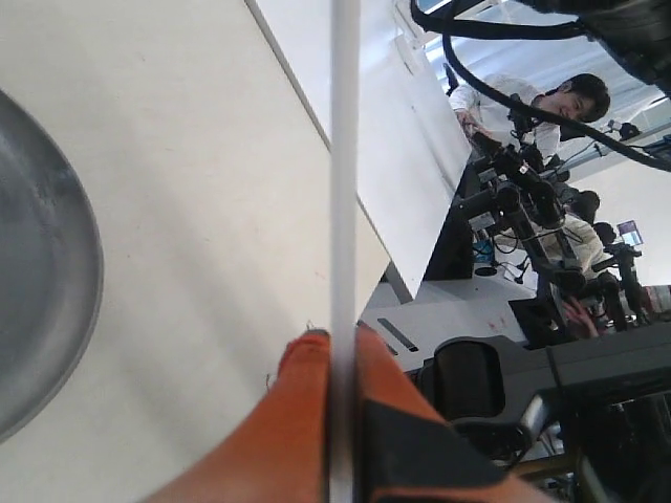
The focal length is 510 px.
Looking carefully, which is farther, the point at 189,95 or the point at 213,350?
the point at 189,95

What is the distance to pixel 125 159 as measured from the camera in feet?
1.431

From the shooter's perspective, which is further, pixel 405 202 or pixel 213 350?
pixel 405 202

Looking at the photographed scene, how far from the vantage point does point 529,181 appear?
1.318 m

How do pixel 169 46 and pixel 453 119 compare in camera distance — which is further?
pixel 453 119

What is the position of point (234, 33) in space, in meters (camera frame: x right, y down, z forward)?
(-0.135, -0.265, 0.706)

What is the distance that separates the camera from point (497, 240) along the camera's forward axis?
1.463 m

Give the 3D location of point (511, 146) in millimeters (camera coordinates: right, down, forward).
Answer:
(463, -213, 1354)

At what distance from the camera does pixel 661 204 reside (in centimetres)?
408.6

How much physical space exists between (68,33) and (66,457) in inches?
13.42

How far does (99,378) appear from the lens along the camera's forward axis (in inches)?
13.17

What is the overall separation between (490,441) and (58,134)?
428 millimetres

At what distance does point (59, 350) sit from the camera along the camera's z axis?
0.305 metres

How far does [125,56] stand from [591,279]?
1.381 m

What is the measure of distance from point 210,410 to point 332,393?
1.099 ft

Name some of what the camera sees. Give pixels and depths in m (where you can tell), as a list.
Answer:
- plate (42, 304): 0.314 m
- stick (344, 156)

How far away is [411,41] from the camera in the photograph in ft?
5.821

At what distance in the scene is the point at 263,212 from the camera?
1.898 ft
